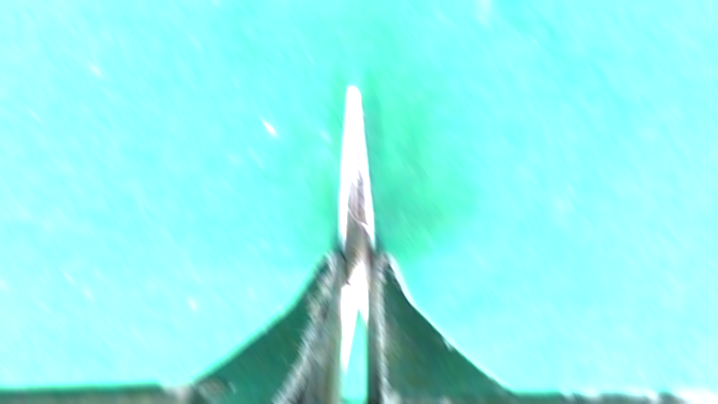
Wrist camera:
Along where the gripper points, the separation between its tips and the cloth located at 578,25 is 0.7 inches.
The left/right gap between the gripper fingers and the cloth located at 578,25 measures 1.8 inches to the right.
